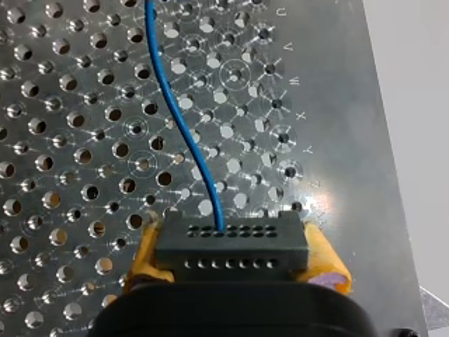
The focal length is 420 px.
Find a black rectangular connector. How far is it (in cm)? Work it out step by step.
Location: (257, 252)
Opposite edges: (156, 246), (306, 246)
Apparent span = 306 - 156 = 150 px
True span ≈ 3.9 cm
Distance from the camera = focal length * true span / apparent span = 420 * 3.9 / 150 = 10.9 cm
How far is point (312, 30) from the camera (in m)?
0.24
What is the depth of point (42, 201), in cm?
22.5
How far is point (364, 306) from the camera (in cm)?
24.1
